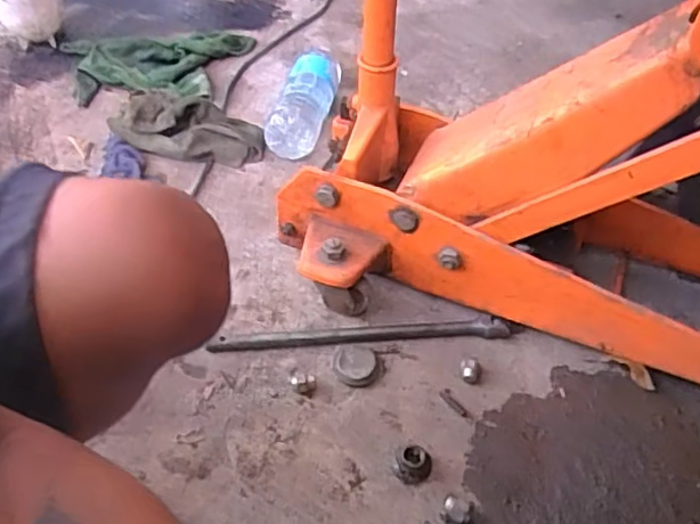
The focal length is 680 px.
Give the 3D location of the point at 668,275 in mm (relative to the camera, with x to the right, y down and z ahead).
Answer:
(419, 17, 899)

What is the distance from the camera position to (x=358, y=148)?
777 mm

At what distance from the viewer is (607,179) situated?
2.140 feet

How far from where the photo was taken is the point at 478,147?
71.9 cm

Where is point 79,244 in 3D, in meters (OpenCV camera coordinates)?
(-0.127, -0.008, 0.320)

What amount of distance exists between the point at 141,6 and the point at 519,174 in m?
0.957

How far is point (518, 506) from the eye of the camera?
2.272 ft

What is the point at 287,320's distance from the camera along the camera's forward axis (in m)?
0.834

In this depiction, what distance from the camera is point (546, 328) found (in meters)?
0.803

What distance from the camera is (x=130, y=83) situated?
1.139 m

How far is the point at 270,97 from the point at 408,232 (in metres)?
0.492

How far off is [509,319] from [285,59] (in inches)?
26.63

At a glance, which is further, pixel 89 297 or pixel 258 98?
pixel 258 98

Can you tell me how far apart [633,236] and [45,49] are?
1015mm

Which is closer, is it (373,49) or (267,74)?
(373,49)

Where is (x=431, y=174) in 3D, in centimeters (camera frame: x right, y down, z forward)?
(9.0, -9.6, 75.3)

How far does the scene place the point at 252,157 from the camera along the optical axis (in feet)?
3.373

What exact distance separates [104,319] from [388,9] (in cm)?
49.9

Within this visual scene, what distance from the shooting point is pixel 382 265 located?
0.804 metres

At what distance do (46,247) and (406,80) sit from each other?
38.15 inches

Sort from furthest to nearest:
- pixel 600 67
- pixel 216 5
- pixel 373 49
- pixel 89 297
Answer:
pixel 216 5 → pixel 373 49 → pixel 600 67 → pixel 89 297

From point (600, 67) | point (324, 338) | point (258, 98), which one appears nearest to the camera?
point (600, 67)

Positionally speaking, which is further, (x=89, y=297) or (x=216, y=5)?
(x=216, y=5)
